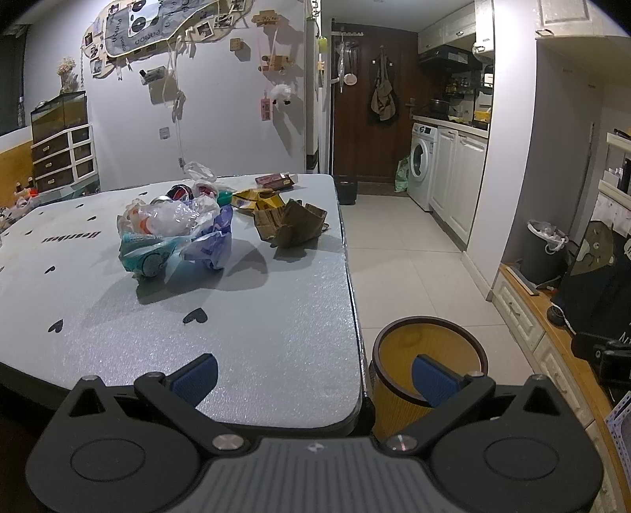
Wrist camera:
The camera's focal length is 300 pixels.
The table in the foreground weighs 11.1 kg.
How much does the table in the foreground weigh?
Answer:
The table in the foreground weighs 11.1 kg.
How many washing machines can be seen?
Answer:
There is one washing machine.
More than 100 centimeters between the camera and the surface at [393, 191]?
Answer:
Yes.
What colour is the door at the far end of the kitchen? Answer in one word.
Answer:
Brown
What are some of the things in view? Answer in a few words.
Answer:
Table, crumpled wrappers, bins, washing machine, cabinets, wall decorations
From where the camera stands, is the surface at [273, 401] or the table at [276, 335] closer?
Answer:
The surface at [273, 401].
